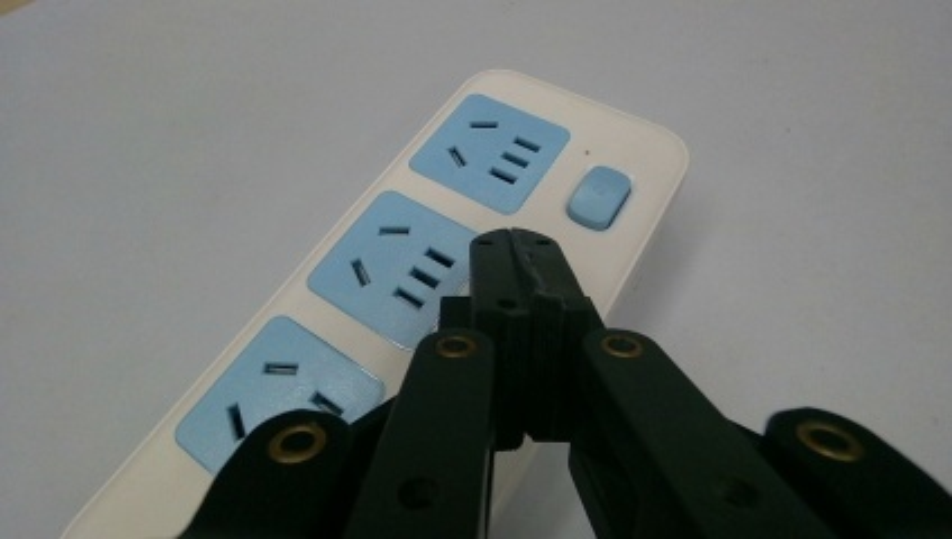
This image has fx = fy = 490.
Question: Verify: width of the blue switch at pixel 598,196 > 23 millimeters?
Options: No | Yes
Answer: No

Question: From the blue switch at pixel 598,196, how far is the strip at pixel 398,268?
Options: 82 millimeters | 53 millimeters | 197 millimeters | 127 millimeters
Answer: 53 millimeters

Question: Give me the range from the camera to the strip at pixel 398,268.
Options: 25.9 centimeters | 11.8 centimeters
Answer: 11.8 centimeters

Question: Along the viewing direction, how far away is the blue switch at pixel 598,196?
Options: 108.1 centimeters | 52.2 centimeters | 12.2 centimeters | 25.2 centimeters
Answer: 12.2 centimeters

